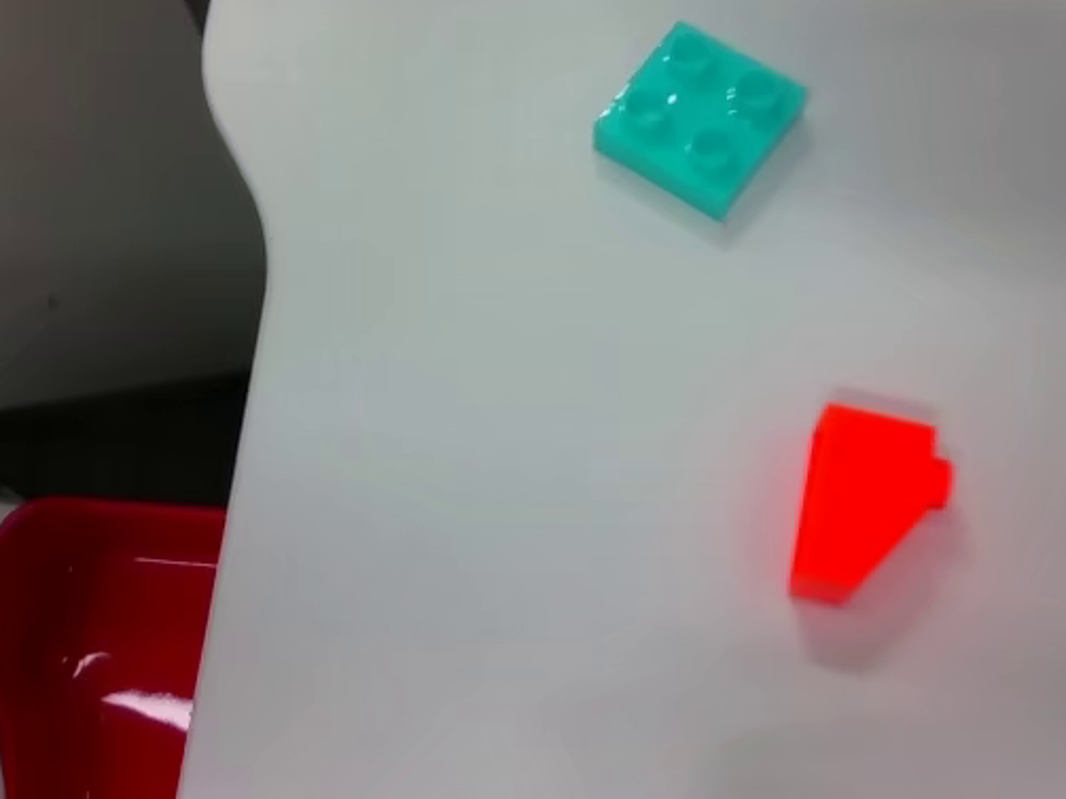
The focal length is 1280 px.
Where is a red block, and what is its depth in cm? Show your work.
Position in the image: (865, 503)
Edge pixels: (861, 585), (889, 414)
Span in pixels = sqrt((889 - 861)**2 + (585 - 414)**2) = 173 px
Real span ~ 3.0 cm
Distance from the camera = focal length * real span / span in pixels = 1280 * 3.0 / 173 = 22.2 cm
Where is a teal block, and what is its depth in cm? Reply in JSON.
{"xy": [700, 115], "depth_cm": 25.5}
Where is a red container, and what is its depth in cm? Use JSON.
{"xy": [98, 628], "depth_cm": 72.4}
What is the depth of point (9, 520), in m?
0.67
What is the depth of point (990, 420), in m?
0.23
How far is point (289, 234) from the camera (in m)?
0.26
